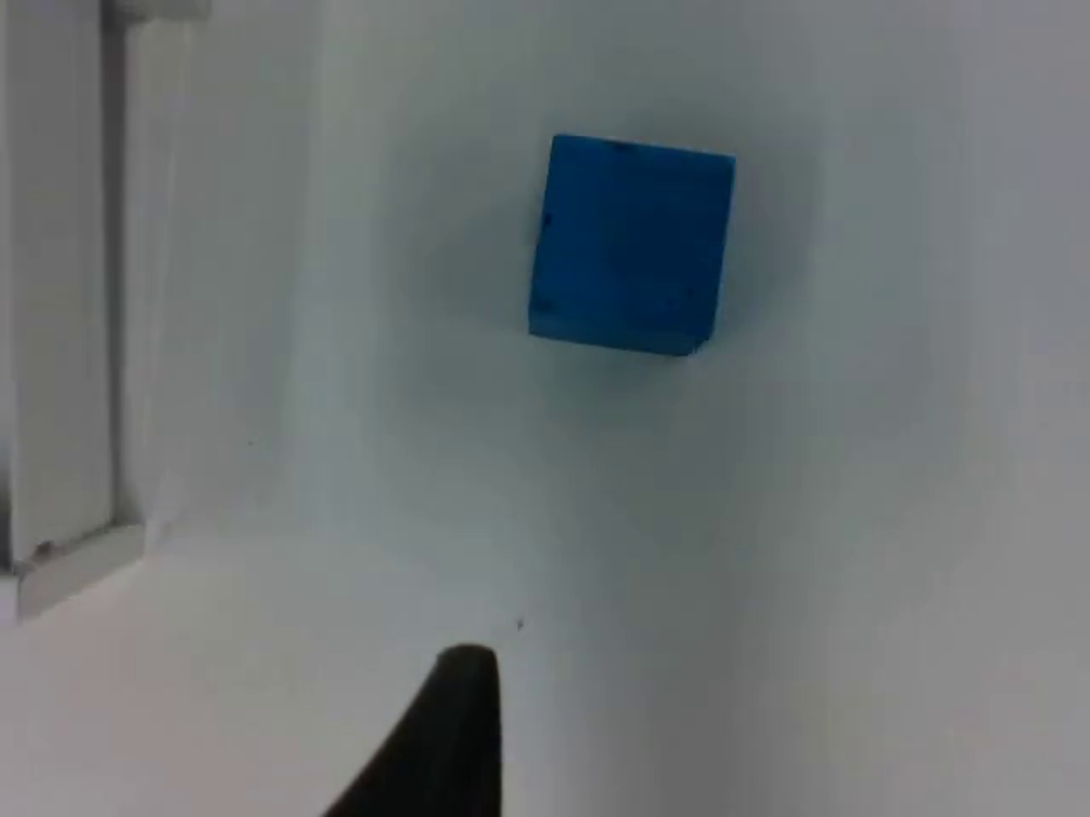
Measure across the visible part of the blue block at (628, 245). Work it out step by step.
Actual size ≈ 4.9 cm
Opposite edges: (538, 234), (722, 258)
Size in the image = √((722 − 538)² + (258 − 234)²) = 186 px
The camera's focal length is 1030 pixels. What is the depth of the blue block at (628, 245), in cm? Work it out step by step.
Distance = focal length × actual size / size in the image = 1030 × 4.9 / 186 = 27.1 cm
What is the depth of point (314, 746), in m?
0.316
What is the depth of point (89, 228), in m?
0.301
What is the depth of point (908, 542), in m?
0.319
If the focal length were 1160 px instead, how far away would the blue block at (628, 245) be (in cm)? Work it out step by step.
Distance = focal length × actual size / size in the image = 1160 × 4.9 / 186 = 30.6 cm
